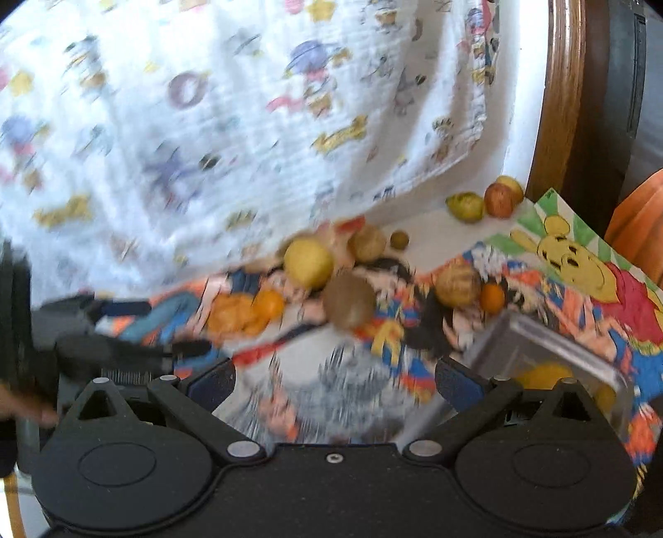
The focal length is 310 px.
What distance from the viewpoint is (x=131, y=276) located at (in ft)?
0.926

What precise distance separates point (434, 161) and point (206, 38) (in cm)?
33.9

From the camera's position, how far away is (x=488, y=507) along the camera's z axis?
37 mm

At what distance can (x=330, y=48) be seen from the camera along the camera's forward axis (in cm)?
23.8

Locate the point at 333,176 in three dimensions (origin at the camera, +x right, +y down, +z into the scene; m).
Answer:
(-0.001, -0.123, 0.333)

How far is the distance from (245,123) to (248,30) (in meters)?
0.094

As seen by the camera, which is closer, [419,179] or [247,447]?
[247,447]

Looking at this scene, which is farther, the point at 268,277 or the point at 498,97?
the point at 498,97

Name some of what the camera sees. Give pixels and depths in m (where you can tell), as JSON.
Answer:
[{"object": "tan fruit", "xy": [458, 286], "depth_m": 0.307}, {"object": "brown kiwi", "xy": [349, 304], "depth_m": 0.295}, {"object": "white cartoon-print cloth", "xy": [207, 124], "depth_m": 0.235}, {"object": "yellow round fruit", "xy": [309, 263], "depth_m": 0.337}, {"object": "clear box", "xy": [547, 344]}]

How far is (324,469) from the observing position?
5.1 cm

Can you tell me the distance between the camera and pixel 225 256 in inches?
12.82

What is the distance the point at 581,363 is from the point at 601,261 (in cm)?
26.2

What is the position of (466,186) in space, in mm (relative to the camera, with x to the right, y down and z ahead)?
(244, -183, 517)

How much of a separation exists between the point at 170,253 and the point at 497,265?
40.7cm

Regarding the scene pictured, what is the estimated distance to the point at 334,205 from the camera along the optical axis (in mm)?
368

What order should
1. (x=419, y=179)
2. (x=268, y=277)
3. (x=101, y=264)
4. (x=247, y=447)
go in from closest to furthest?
(x=247, y=447)
(x=101, y=264)
(x=268, y=277)
(x=419, y=179)

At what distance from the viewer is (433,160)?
40.3 centimetres

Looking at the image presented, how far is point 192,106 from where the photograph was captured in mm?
218
